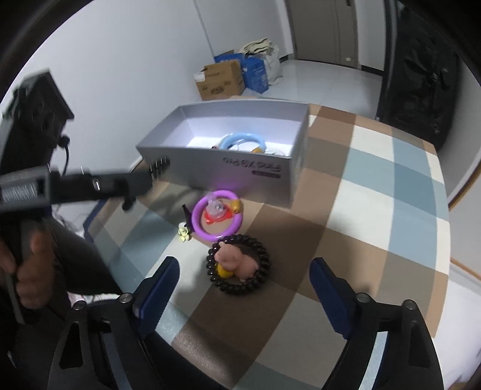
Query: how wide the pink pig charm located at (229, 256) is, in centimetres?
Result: 1.8 centimetres.
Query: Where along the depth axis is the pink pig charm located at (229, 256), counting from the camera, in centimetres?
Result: 13.3 centimetres.
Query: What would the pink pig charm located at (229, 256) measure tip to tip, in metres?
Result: 0.033 metres.
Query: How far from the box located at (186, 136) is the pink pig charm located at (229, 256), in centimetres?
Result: 20.8 centimetres.
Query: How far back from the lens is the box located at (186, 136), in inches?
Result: 10.2 inches.
